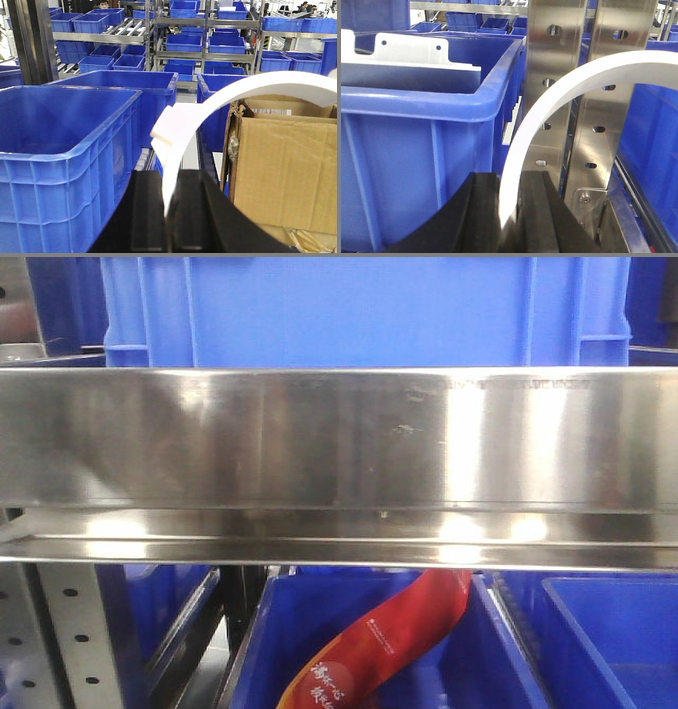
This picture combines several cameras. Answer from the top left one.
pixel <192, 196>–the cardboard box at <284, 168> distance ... 0.291 m
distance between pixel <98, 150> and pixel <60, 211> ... 0.083 m
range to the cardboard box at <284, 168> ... 0.344 m
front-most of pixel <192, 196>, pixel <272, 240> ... pixel <272, 240>
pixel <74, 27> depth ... 2.189 m
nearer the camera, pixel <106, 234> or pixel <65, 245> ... pixel <106, 234>
